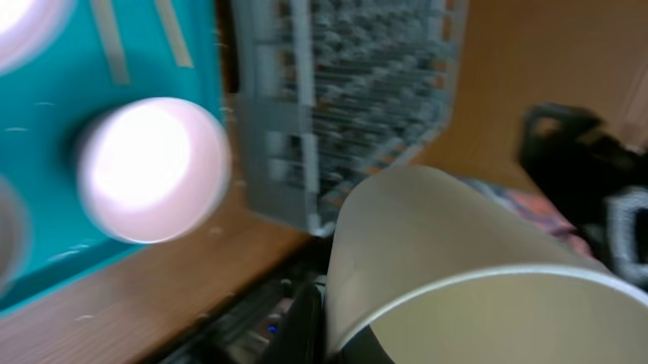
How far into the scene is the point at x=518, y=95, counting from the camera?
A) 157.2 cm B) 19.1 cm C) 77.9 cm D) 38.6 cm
C

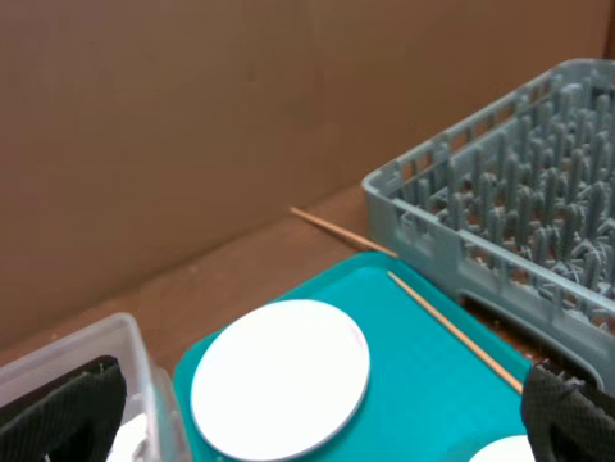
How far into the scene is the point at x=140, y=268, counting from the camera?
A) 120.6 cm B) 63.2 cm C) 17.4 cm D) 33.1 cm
B

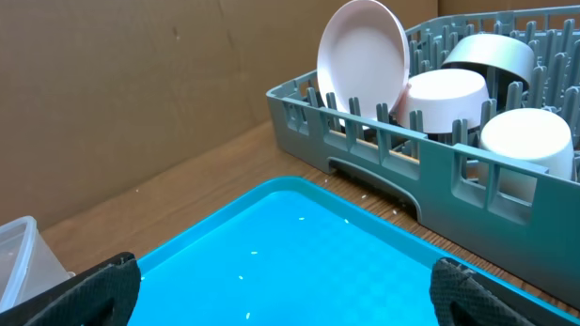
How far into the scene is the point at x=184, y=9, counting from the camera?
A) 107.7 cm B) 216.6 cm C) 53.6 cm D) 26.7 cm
C

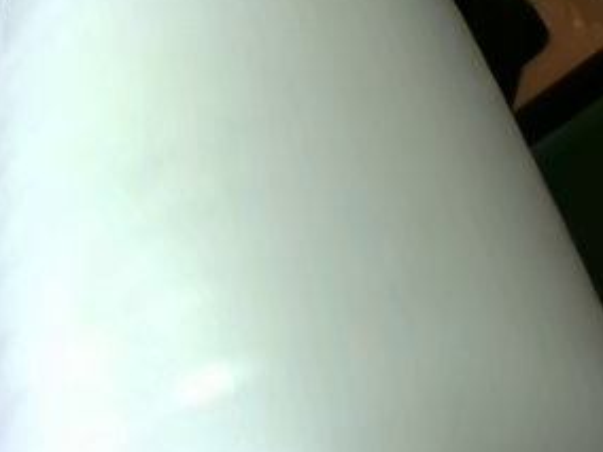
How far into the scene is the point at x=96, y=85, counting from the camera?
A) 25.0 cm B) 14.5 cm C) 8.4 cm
C

